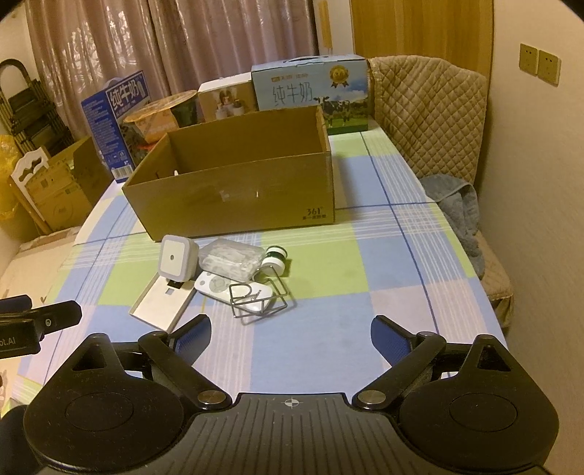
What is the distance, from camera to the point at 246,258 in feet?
1.218

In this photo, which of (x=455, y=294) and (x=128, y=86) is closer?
(x=455, y=294)

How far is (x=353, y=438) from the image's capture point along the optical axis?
0.044 m

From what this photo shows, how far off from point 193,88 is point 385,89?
1.193 metres

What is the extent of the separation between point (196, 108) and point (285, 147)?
26.8cm

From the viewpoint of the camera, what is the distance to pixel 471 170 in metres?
0.779

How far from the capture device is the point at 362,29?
1.806 feet

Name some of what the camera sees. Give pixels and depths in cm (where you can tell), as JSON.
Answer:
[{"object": "flat white plate", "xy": [164, 301], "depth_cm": 37.1}, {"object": "padded chair", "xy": [431, 110], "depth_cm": 66.7}, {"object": "blue towel", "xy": [458, 205], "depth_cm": 73.9}, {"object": "wire rack", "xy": [261, 303]}, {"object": "white remote", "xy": [215, 284], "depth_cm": 36.5}, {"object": "open cardboard box", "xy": [234, 205], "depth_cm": 40.3}]

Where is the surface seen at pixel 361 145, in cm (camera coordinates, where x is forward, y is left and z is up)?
(60.4, -16.4, 25.5)

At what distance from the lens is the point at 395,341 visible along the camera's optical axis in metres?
0.101

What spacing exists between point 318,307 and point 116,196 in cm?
61.9

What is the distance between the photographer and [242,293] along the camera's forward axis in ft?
1.144

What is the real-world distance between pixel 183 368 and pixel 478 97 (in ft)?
3.202

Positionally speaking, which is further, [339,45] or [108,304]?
[339,45]

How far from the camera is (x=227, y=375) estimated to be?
11.33 inches

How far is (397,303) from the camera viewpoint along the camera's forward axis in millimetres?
322

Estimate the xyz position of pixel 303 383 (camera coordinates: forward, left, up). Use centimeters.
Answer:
(27.3, -1.2, -14.1)

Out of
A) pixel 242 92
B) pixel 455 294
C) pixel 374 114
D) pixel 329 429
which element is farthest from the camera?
pixel 374 114
